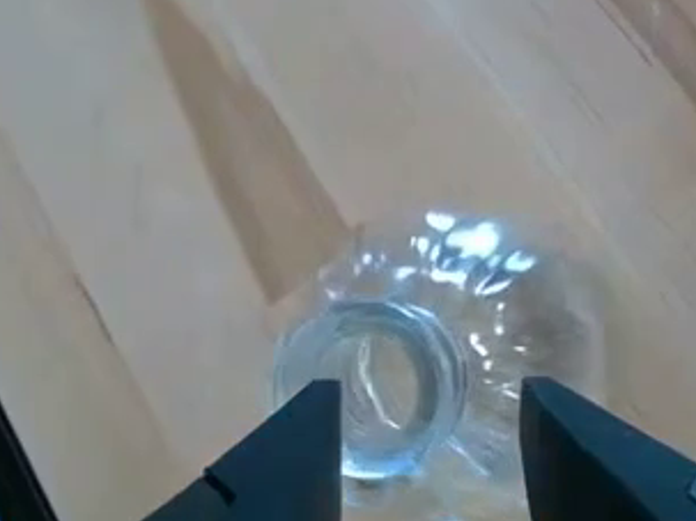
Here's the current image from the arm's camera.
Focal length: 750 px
Which has the larger distance to the camera, the spot at pixel (x=412, y=63) or the spot at pixel (x=159, y=157)? spot at pixel (x=159, y=157)
how far the spot at pixel (x=207, y=242) from the spot at pixel (x=237, y=473)
In centimetres, please. Just the number. 14.9
depth of the spot at pixel (x=37, y=398)
In centimetres, please. Just the number. 24.0
Please give distance of the spot at pixel (x=644, y=457) from the spot at pixel (x=37, y=398). In centimetres, please. Just the number. 21.0
How far is the spot at pixel (x=412, y=63) to the spot at pixel (x=159, y=157) in centimetres? Just the number. 8.1
